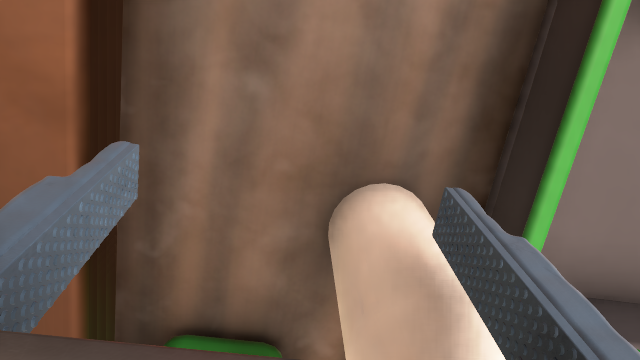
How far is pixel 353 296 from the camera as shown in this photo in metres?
0.23

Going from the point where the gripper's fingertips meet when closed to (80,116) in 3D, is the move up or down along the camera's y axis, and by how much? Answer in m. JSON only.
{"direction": "up", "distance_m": 0.033}

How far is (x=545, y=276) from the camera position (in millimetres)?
143

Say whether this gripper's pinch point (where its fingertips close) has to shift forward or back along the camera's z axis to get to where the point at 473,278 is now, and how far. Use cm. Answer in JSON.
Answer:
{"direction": "back", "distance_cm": 3.9}

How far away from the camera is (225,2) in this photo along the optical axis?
10.88 inches

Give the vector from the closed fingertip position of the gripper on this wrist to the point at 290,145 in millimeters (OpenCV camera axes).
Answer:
(-7, -27, 100)

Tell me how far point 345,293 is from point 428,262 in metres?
0.04

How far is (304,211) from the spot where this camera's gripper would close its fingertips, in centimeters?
11.7

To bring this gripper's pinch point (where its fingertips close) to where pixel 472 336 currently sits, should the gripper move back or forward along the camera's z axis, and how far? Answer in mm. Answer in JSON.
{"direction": "back", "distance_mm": 20}

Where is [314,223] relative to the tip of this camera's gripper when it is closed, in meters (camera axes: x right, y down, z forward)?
(0.008, 0.024, 0.119)

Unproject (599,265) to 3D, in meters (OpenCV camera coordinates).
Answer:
(0.194, 0.059, 0.336)

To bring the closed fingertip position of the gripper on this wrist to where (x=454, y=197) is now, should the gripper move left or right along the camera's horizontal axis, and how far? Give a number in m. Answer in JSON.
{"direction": "right", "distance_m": 0.067}

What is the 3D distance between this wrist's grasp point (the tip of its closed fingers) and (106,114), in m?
0.10

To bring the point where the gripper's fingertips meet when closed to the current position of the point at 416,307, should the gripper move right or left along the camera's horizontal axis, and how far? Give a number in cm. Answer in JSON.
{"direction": "right", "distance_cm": 5.0}

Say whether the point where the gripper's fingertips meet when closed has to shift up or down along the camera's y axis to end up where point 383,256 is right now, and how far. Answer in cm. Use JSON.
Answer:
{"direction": "down", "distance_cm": 3.2}

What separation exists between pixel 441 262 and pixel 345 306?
1.97 inches

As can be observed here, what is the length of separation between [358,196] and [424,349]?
138 millimetres

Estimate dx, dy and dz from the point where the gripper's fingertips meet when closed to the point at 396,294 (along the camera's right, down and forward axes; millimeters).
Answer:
(44, 43, -3)

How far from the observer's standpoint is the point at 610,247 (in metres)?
0.33

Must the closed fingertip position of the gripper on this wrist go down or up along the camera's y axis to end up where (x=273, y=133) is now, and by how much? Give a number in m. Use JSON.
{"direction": "up", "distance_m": 0.034}
